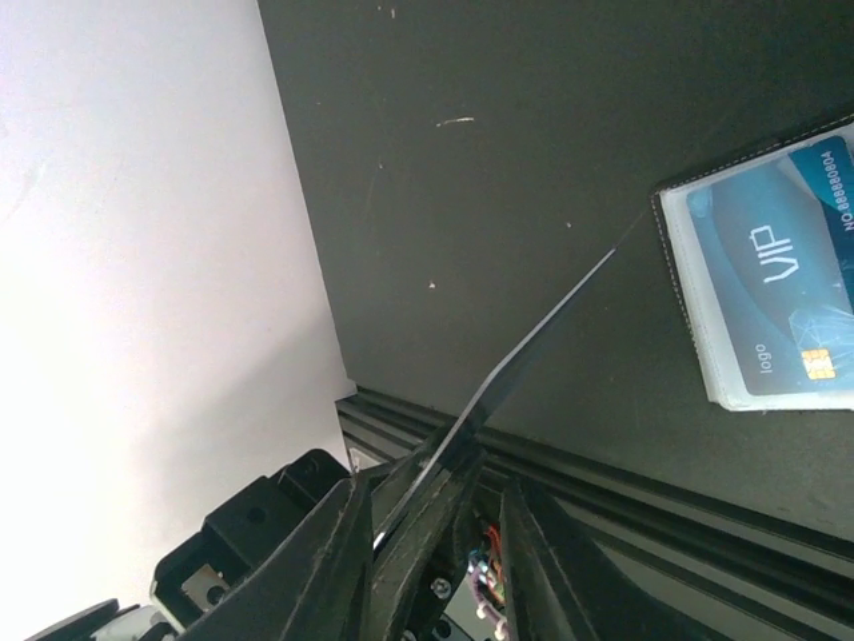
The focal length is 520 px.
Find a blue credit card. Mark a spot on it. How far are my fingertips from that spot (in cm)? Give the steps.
Where the fingertips would meet: pixel (436, 504), depth ≈ 9.6 cm
Blue credit card: pixel (771, 223), depth ≈ 18.7 cm
Ahead = object depth - fingertip depth = 18.7 - 9.6 = 9.1 cm
Right of the fingertips ≈ 12.4 cm
Down from the fingertips ≈ -6.9 cm
Total distance = √(ahead² + right² + down²) = √(9.1² + 12.4² + (-6.9)²) = 16.9 cm
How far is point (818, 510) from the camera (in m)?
0.21
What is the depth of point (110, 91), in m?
0.57
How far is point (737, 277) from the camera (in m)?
0.20
